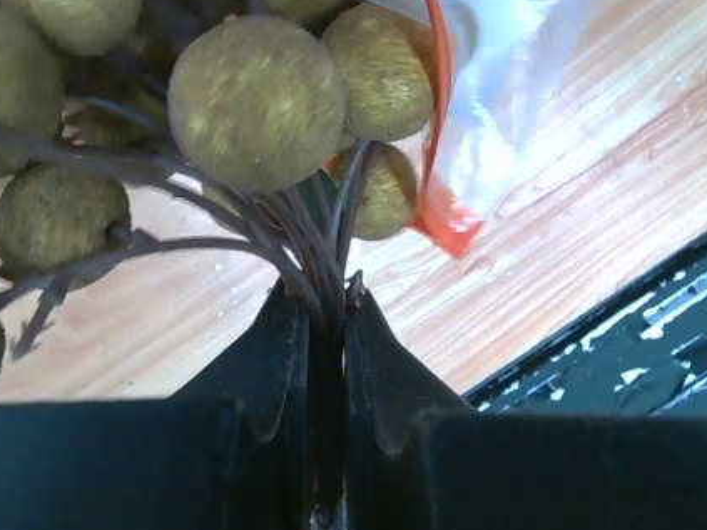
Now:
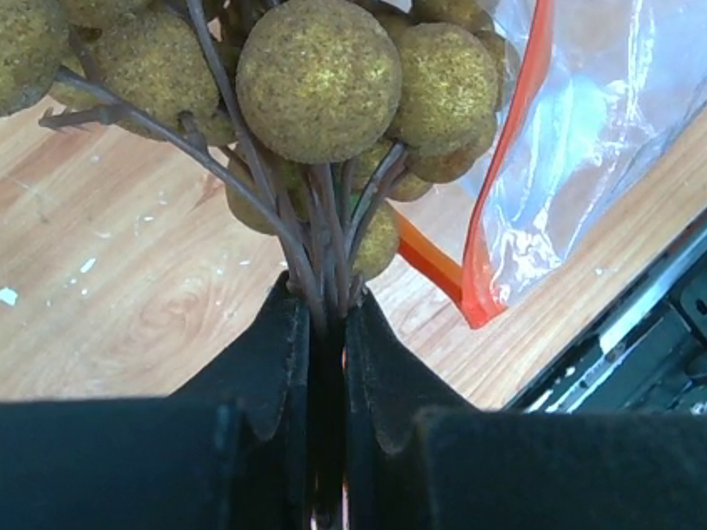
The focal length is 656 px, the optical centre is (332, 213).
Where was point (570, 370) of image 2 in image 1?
[680, 274]
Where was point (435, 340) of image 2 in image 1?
[534, 227]
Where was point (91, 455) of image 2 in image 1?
on the gripper
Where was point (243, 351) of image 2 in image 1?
on the gripper
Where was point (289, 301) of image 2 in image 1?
on the gripper
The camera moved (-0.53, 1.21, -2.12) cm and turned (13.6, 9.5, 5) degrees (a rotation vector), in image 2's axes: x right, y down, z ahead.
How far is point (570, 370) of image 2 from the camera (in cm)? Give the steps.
Same point in image 1: (680, 274)
Lens distortion: small
Corrected for the turn = (680, 274) rotated by (-13.6, -9.5, -5) degrees = (573, 401)
Parallax in y = 401 − 370 = 31 px
Pixels from centre = 401 − 213 = 188 px
Depth = (focal length × move down − pixels from centre × move ahead) / parallax = (656 × 1.21 − 188 × (-2.12)) / 31 = (793.76 − (-398.56)) / 31 = 1192.32 / 31 = 38.5 cm
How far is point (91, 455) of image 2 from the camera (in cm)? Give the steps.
Same point in image 1: it moves with the camera, so can't triangulate
Depth by eye ≈ 3.3 cm
